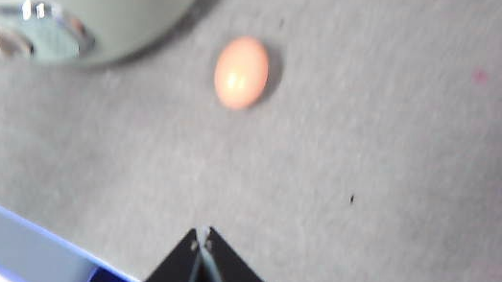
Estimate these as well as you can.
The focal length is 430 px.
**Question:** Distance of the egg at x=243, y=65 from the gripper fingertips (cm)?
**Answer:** About 23.0 cm.

